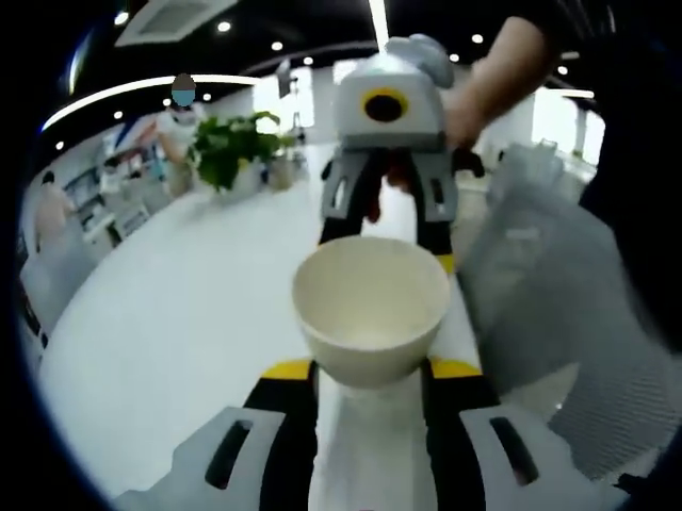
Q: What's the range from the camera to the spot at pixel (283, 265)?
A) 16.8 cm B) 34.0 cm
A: B
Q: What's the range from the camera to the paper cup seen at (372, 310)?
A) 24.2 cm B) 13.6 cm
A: B
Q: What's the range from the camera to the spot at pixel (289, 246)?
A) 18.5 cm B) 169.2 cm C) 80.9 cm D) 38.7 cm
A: D
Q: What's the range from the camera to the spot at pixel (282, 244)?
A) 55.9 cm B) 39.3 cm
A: B
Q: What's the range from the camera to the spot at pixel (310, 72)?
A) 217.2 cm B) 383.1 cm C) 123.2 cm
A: B
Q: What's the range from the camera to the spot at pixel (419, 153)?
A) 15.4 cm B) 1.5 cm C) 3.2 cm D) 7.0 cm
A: A
